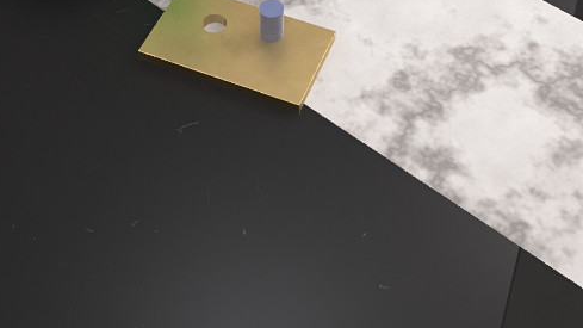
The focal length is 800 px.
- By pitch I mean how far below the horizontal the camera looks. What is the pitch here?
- 58 degrees
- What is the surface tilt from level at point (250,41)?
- 0 degrees
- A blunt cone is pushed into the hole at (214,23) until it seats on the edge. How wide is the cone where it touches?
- 2.1 cm
